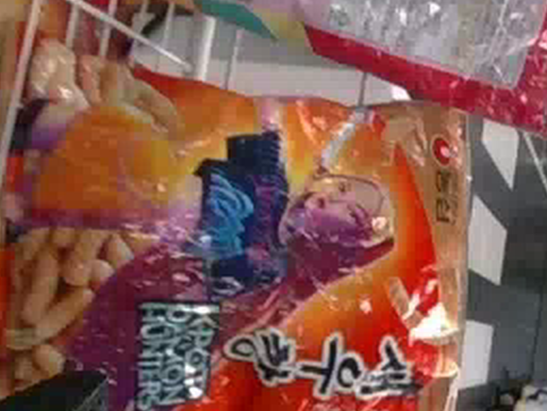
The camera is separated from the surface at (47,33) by 15 inches.
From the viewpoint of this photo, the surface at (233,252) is 14 inches away.
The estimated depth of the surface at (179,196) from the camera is 14 inches.
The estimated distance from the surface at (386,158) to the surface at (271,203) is 2 inches.
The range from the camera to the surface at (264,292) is 14 inches.
